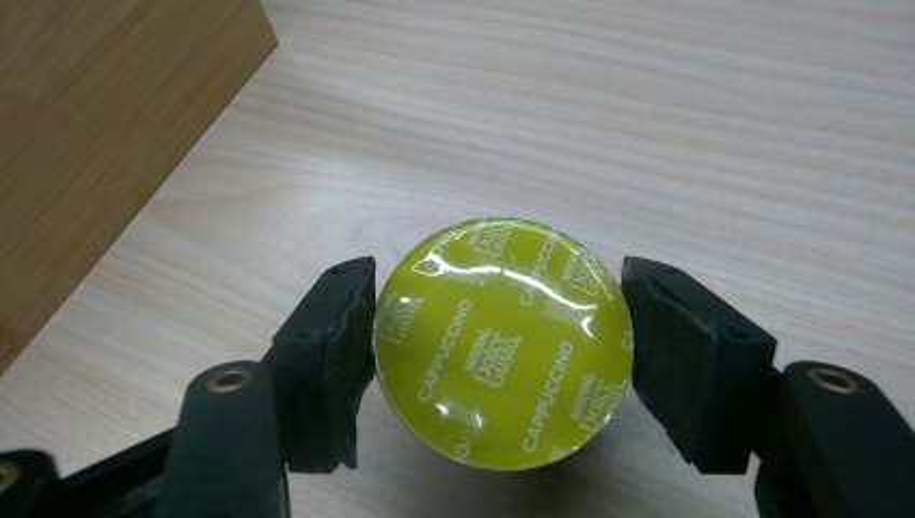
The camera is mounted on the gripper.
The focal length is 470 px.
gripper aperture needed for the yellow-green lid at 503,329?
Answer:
Around 1.7 inches.
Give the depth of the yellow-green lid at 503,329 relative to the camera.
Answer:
Around 3.2 inches.
